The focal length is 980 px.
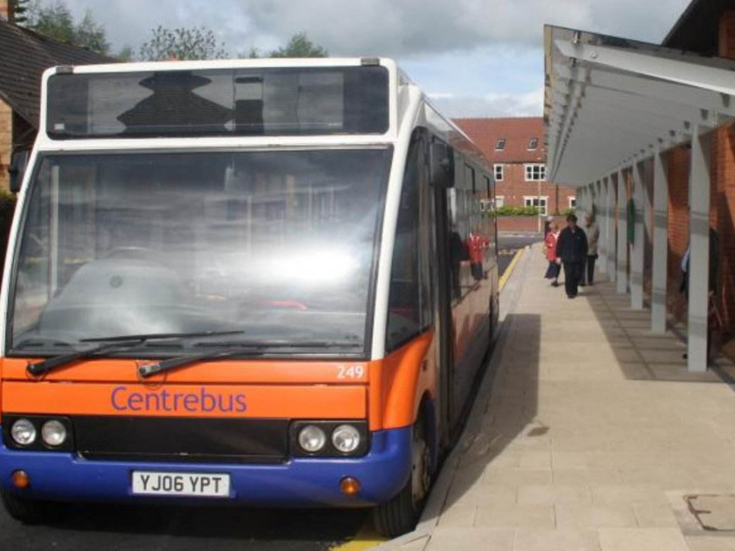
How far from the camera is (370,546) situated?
17.1 ft

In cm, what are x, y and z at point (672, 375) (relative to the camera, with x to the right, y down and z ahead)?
(317, 104, 1016)

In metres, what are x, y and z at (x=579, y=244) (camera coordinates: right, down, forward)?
(4.26, -0.62, 19.63)

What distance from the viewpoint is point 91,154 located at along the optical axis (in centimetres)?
529

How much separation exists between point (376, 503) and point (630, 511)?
1.56m

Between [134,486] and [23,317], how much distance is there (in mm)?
1059

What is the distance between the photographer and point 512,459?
6.75 metres

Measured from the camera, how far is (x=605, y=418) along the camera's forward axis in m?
8.05

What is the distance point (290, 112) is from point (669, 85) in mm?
4032

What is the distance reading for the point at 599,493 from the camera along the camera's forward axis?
19.0 feet

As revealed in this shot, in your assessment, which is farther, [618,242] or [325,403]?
[618,242]

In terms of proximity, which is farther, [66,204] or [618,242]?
[618,242]

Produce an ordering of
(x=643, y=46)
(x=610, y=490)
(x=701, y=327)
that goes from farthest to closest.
(x=701, y=327) > (x=643, y=46) > (x=610, y=490)

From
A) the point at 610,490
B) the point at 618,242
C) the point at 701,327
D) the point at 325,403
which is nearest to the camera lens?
the point at 325,403

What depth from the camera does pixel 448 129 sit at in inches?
293

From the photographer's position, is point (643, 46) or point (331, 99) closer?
point (331, 99)

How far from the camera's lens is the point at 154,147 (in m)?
5.23

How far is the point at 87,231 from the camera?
17.1 feet

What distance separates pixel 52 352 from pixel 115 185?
0.95 m

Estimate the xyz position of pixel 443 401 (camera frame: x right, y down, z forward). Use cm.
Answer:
(50, 83, 646)

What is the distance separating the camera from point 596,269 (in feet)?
96.6

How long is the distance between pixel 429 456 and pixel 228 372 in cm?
154

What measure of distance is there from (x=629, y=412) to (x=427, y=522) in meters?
3.56
